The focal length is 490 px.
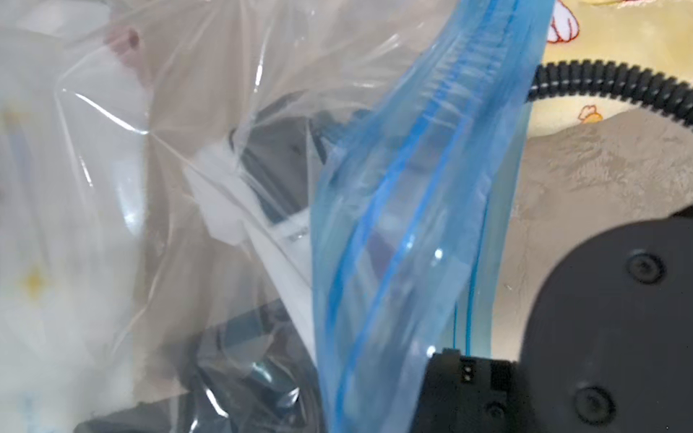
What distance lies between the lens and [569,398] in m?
0.09

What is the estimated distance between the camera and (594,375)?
0.09 m

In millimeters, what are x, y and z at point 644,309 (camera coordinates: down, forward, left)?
(17, 93, -57)

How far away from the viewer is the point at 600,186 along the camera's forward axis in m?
0.34

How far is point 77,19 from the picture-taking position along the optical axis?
0.24 meters

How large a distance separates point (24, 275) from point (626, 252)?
22.4 cm

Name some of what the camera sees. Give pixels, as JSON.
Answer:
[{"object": "blue zip strip", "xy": [424, 178]}]

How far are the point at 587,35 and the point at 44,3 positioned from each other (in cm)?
30.6

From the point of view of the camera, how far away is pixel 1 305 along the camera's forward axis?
205 mm

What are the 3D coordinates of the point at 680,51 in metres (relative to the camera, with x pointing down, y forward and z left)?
(-0.105, 0.326, -0.227)

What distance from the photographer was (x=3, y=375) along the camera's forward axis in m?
0.20

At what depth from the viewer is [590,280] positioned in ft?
0.32

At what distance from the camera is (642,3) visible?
328 millimetres
